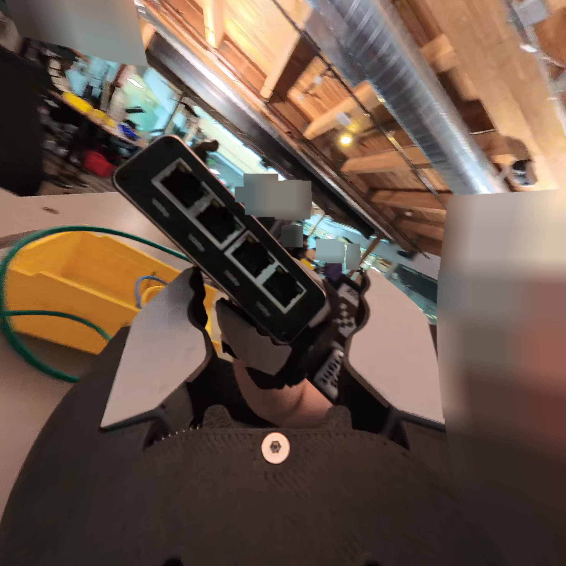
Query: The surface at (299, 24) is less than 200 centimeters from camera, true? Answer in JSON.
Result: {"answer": false}
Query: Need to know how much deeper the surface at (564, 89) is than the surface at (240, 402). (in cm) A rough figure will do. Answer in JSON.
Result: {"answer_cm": 147}
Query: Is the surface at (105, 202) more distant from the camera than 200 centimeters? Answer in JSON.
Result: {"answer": false}
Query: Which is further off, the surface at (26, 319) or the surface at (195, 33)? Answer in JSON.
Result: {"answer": "surface at (195, 33)"}
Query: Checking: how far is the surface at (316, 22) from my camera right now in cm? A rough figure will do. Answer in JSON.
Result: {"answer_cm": 202}
